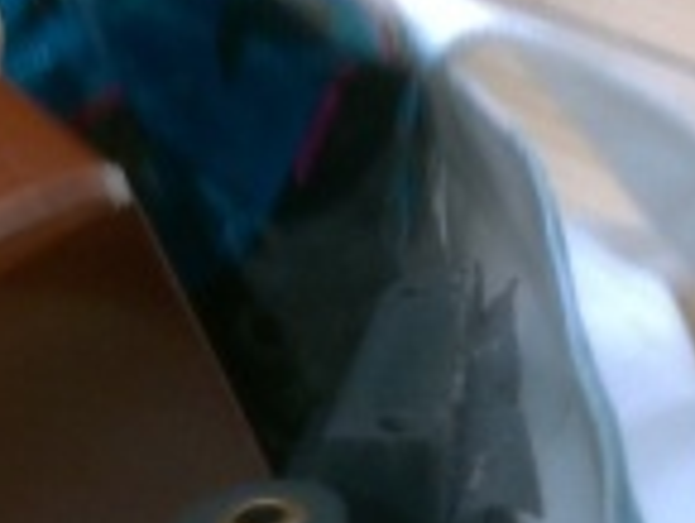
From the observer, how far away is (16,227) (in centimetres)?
8.8

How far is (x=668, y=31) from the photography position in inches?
15.39

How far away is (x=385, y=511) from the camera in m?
0.073

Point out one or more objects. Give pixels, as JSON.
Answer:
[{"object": "white fabric", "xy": [615, 395]}]

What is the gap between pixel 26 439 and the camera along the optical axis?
99mm

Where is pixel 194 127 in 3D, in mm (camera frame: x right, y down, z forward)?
(-19, -17, 142)

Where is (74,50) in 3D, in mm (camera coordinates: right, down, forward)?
(-34, -27, 143)

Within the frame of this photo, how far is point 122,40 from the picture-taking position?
13.9 centimetres

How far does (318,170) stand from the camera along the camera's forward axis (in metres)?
0.145

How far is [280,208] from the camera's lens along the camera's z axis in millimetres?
146

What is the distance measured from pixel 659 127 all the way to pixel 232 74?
0.080m

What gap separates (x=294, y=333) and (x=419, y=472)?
8.2 centimetres

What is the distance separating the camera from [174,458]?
0.368 ft

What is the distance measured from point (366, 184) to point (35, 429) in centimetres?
6.4

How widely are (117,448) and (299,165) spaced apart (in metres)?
0.051
